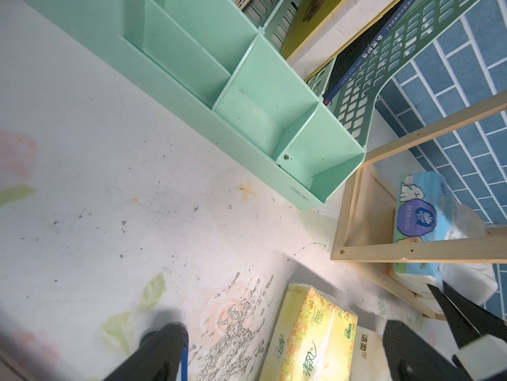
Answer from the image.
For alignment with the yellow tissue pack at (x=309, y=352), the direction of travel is right.
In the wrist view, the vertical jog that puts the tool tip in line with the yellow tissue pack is 138 mm down.
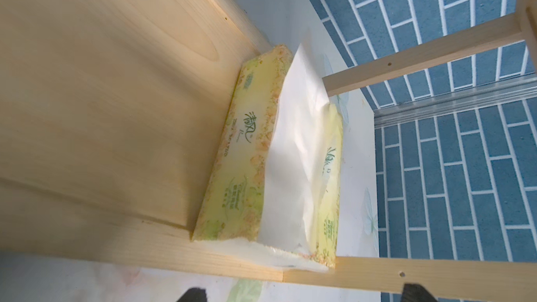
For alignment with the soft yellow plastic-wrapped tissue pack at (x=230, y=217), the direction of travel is left.
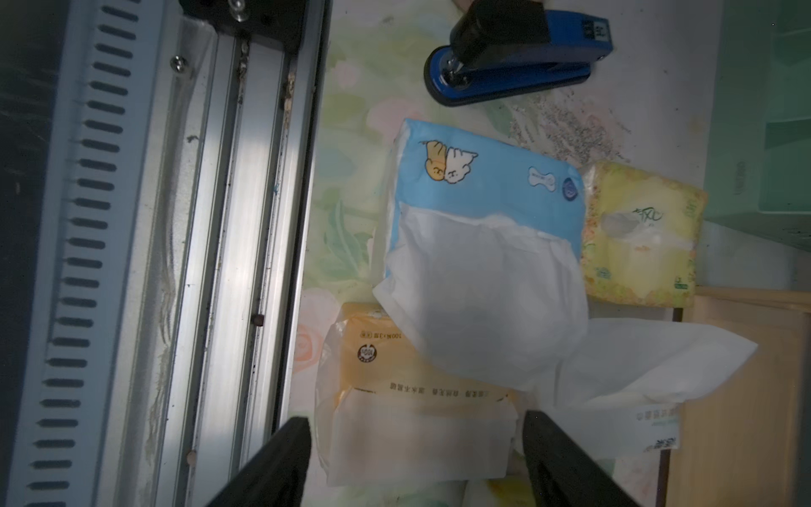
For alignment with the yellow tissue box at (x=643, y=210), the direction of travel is right.
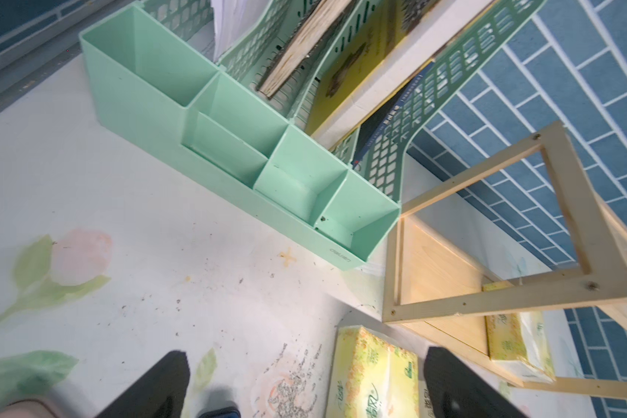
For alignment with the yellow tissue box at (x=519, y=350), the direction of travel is right.
